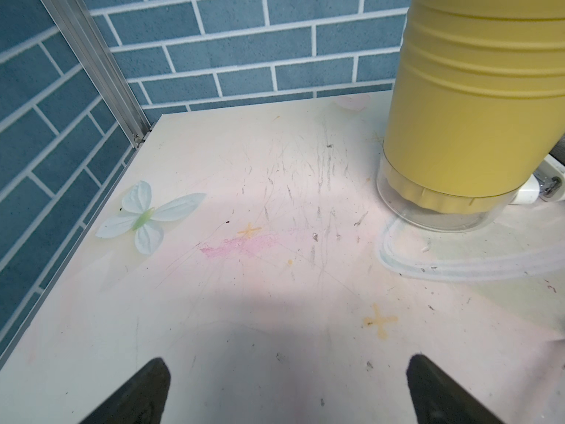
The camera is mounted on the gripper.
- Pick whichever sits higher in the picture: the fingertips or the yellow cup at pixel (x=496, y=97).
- The yellow cup at pixel (x=496, y=97) is higher in the picture.
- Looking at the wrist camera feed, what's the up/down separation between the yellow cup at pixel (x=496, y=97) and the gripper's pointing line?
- A correction of 0.083 m up.
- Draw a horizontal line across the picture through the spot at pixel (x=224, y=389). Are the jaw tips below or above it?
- In the picture, the jaw tips are above the spot at pixel (x=224, y=389).
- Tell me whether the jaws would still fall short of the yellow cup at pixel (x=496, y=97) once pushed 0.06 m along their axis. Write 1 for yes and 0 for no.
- 1
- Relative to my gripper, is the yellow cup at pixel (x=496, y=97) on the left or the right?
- Right, no doubt.
